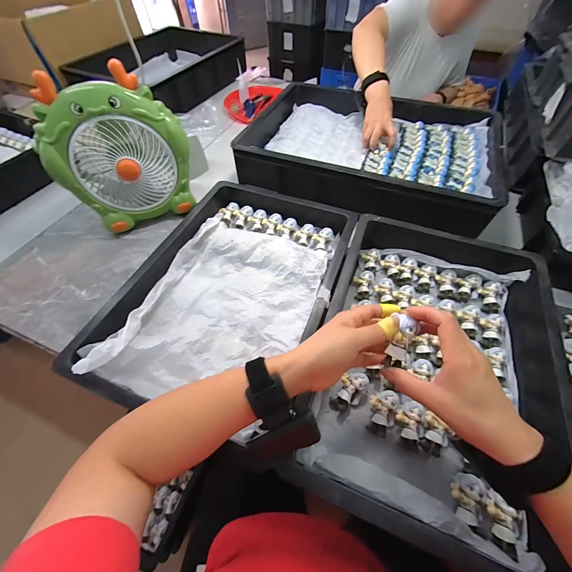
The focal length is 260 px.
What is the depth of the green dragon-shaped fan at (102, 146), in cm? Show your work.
Edge pixels: (115, 58), (115, 233)
Real span ≈ 35.6 cm
Apparent span = 233 − 58 = 175 px
Depth = focal length × real span / apparent span = 260 × 35.6 / 175 = 52.9 cm
